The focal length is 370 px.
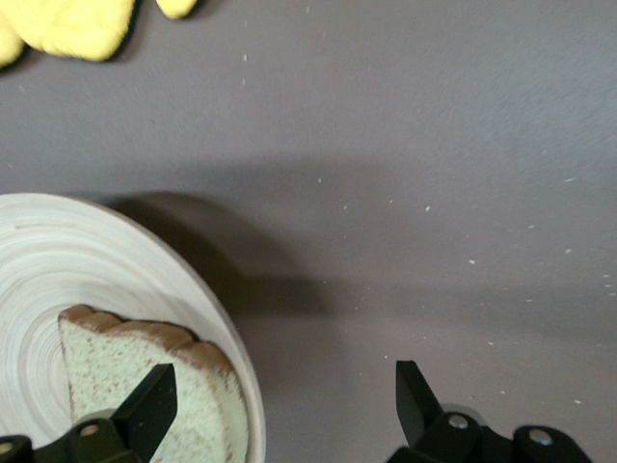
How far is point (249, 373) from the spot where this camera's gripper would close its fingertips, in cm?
5.3

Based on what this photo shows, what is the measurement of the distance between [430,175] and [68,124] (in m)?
0.27

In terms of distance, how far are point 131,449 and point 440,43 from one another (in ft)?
0.81

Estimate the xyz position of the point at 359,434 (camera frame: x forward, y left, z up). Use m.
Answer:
(0.290, -0.038, -0.157)

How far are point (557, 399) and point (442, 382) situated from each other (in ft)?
0.25

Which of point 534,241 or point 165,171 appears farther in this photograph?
point 165,171

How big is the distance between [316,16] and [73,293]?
24.2 centimetres

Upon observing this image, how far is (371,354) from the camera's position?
0.896ft

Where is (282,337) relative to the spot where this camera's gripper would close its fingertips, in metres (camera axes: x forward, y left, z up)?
(0.122, 0.011, -0.020)

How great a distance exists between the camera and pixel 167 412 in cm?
13.9

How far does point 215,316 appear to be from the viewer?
0.20 meters

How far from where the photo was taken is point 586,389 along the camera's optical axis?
0.25m

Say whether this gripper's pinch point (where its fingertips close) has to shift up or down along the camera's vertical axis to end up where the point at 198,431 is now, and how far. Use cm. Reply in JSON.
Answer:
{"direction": "down", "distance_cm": 5.5}

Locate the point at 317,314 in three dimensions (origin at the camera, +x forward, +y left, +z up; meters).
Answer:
(0.276, -0.005, -0.060)

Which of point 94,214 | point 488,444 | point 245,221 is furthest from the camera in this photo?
point 245,221

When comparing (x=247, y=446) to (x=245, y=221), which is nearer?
(x=247, y=446)

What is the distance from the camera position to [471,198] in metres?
0.24

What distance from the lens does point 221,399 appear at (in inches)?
8.05

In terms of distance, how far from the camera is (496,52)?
0.22m

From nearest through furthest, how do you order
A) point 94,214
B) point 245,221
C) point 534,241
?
point 94,214 → point 534,241 → point 245,221

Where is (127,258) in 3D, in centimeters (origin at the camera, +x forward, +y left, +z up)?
(21.9, 10.8, -1.5)

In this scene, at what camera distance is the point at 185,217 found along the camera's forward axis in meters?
0.28

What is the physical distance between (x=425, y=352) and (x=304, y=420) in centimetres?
11.4

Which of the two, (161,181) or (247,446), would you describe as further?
(161,181)

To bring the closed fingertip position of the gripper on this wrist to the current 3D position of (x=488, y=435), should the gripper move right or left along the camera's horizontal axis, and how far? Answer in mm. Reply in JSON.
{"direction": "right", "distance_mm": 60}

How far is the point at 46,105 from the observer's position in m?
0.29

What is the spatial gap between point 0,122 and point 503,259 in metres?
0.40
